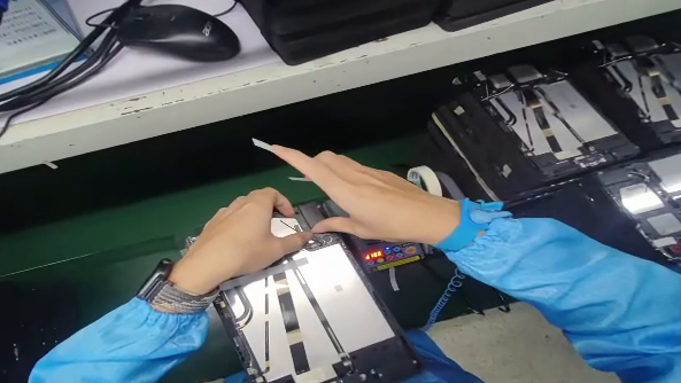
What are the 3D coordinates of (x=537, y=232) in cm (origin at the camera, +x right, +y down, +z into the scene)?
(15.7, 4.5, 30.5)

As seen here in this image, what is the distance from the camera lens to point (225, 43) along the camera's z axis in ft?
1.18

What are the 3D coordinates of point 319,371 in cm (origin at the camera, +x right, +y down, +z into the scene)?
(-1.9, 21.9, 30.8)

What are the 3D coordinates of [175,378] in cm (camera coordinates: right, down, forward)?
(-32.4, 48.5, 62.5)

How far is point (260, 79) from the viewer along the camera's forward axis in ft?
1.16

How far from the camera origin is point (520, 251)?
29.4 centimetres

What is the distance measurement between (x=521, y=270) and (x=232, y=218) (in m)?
0.24

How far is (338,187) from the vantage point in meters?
0.31

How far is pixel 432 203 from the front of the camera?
311 millimetres

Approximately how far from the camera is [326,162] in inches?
12.66

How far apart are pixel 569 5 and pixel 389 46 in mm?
181

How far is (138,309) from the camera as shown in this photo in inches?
9.88

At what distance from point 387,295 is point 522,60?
54.8 centimetres

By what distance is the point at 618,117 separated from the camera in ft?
1.86

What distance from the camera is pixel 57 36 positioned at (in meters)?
0.35
